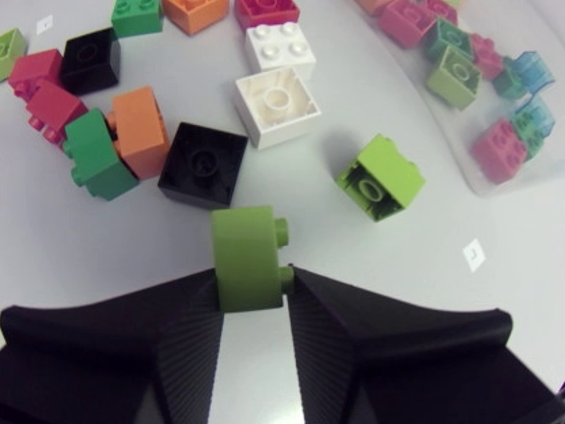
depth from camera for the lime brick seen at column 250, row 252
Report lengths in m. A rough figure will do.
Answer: 0.09 metres
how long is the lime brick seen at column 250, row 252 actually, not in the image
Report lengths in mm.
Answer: 31 millimetres
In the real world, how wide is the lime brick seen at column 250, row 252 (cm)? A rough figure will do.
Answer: 2 centimetres
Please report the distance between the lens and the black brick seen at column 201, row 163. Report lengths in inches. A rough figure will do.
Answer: 5 inches
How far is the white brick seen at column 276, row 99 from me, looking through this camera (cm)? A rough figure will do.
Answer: 15 centimetres
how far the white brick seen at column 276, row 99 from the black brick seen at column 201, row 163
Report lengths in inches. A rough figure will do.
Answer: 2 inches
